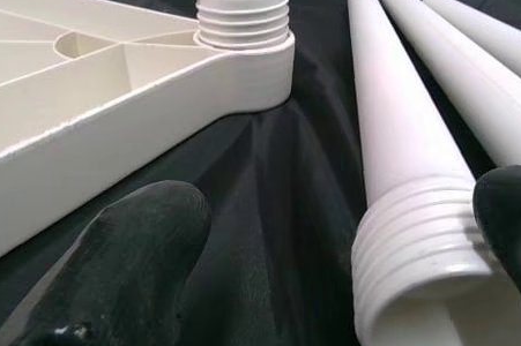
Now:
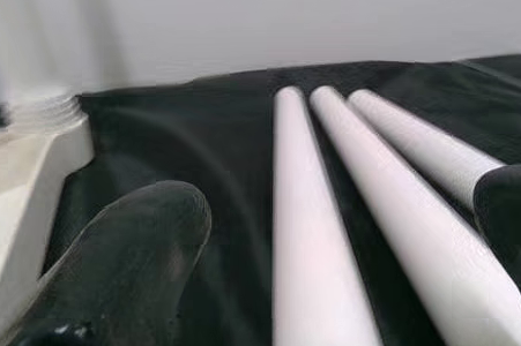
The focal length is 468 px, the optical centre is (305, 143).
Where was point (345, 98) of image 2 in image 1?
out of view
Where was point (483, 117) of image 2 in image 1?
out of view
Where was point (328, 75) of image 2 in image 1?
out of view
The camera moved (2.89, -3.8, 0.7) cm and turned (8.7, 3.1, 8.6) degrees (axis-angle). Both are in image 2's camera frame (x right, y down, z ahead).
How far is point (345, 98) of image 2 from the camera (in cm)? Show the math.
Match in image 1: out of view, so can't triangulate
Estimated depth: about 46.7 cm
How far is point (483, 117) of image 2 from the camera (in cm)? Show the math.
Match in image 1: out of view, so can't triangulate
Estimated depth: about 40.1 cm
